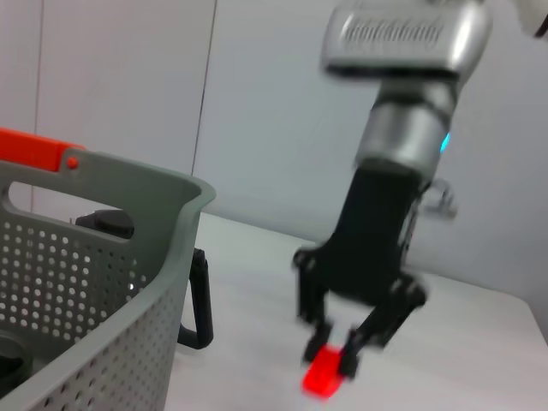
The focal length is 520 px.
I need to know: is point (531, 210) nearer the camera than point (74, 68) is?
yes
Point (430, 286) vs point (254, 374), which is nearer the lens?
point (254, 374)
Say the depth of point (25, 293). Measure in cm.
42.2 cm
